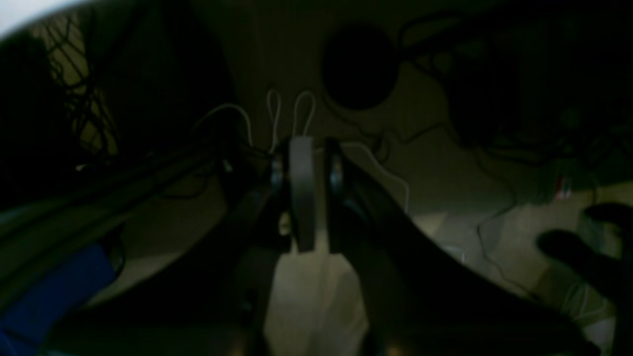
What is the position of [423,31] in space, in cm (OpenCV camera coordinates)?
(18.3, -25.3, 46.7)

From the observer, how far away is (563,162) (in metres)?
0.556

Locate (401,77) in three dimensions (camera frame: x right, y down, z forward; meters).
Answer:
(0.152, -0.182, 0.489)

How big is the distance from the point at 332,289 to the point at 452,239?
0.956 ft

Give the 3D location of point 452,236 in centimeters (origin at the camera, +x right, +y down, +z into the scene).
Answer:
(29.6, 12.8, 59.5)

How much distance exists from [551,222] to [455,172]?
0.272 meters

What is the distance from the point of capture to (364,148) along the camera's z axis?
1.724 ft

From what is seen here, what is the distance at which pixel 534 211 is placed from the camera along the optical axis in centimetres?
59.1

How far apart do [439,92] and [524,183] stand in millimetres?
279

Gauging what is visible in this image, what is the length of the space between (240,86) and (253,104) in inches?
1.47

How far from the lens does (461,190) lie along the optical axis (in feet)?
1.855

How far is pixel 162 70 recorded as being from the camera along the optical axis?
1.506ft

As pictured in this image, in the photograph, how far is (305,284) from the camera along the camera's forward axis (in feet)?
1.980

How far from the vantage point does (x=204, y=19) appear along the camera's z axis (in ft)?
1.443

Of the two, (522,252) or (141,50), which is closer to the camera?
(141,50)

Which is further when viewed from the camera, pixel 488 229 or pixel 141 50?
pixel 488 229

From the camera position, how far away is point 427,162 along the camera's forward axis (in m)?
0.542

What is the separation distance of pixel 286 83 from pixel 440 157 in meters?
0.332

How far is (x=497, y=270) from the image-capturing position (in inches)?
24.82

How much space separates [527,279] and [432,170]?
38.8 cm

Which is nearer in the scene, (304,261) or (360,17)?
(360,17)
